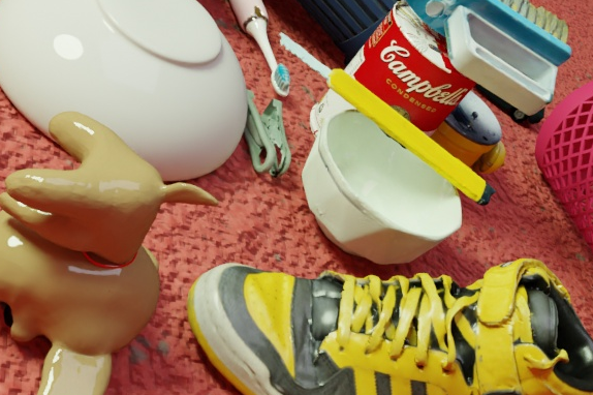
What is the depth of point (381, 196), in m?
0.626
